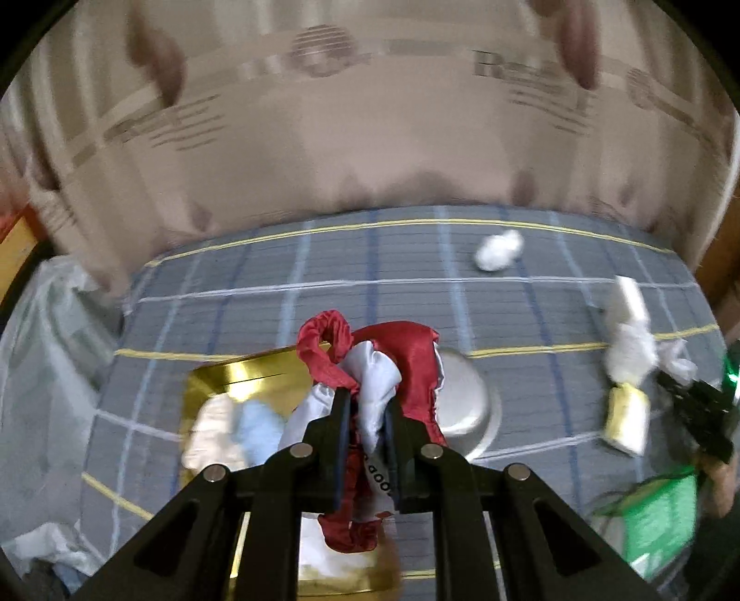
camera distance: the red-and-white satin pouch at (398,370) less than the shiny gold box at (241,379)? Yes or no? Yes
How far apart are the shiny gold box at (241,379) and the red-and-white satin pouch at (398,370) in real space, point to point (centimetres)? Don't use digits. Twenty-two centimetres
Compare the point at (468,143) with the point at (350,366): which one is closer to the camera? The point at (350,366)
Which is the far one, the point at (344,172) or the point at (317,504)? The point at (344,172)
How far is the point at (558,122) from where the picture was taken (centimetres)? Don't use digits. Twenty-six centimetres
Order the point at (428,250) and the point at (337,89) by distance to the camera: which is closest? The point at (337,89)
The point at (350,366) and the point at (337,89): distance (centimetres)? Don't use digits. Thirty-four centimetres
